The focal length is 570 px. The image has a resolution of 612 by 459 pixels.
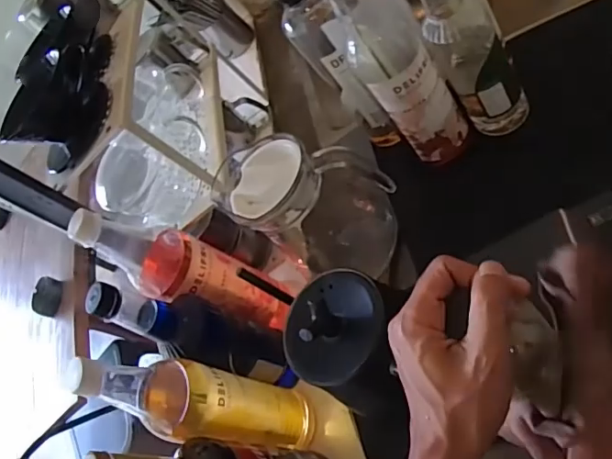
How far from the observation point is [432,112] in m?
0.592

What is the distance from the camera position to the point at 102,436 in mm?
1621

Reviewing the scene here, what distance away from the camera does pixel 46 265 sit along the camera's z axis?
1.442 meters

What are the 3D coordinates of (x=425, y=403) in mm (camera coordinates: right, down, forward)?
(61, 91, 282)

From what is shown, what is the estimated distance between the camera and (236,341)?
22.51 inches

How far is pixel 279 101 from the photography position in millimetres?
919

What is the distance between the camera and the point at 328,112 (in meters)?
0.855

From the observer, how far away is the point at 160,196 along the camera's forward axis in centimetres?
65.8

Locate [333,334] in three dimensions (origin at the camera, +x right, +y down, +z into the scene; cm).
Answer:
(2.2, 8.5, 45.8)

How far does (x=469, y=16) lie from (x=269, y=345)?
1.322 ft

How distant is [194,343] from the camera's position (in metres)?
0.542

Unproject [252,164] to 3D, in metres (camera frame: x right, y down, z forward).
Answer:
(-0.058, -0.067, 0.588)

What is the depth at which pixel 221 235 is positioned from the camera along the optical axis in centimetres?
70.3
